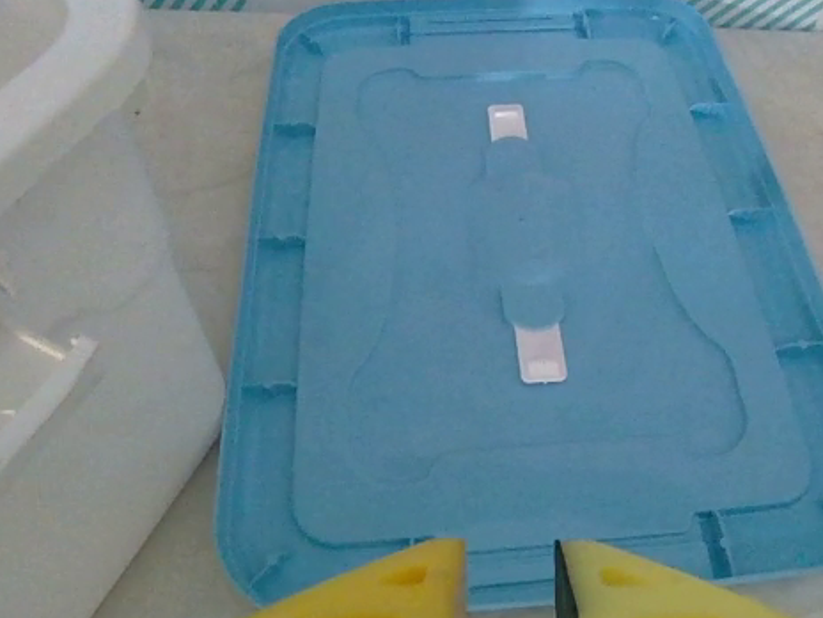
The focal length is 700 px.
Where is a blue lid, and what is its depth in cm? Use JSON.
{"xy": [513, 187], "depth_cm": 34.0}
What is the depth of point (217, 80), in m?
0.387
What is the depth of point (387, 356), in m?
0.287
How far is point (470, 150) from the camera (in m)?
0.353
